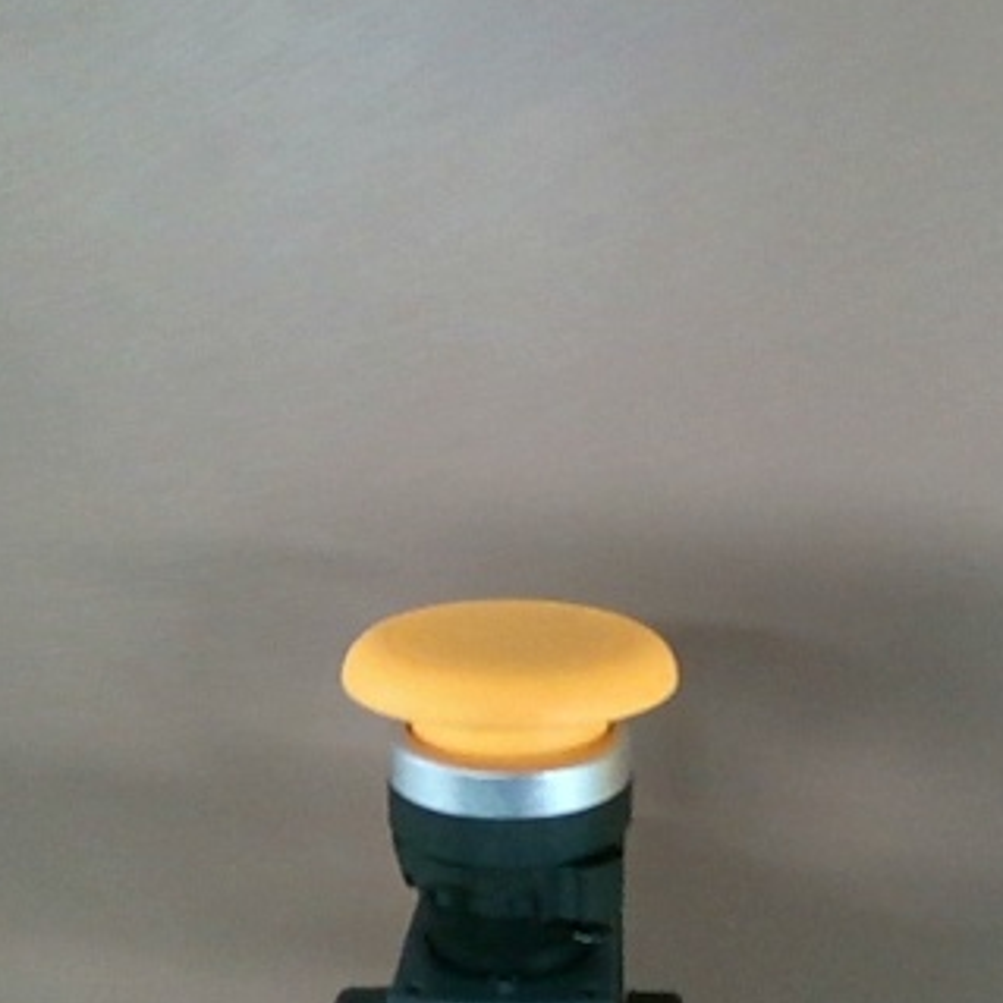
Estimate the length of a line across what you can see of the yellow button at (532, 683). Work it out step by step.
True span ≈ 4.0 cm
Edges: (344, 683), (677, 683)
Apparent span = 677 - 344 = 333 px
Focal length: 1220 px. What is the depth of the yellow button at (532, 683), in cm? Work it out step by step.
Distance = focal length · true span / apparent span = 1220 · 4.0 / 333 = 14.7 cm
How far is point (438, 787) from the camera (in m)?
0.14
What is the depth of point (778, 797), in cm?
22.2
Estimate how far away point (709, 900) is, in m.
0.23
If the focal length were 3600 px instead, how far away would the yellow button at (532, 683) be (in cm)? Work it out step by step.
Distance = focal length · true span / apparent span = 3600 · 4.0 / 333 = 43.2 cm
